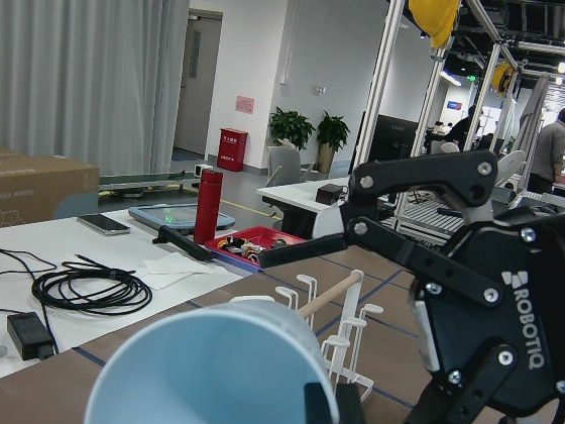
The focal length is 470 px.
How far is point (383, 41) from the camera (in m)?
1.299
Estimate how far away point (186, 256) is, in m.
1.282
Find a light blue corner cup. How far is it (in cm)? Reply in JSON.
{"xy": [206, 383], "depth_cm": 20.5}
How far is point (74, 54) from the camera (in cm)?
359.3
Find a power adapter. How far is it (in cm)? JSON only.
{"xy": [27, 330], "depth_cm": 77.4}
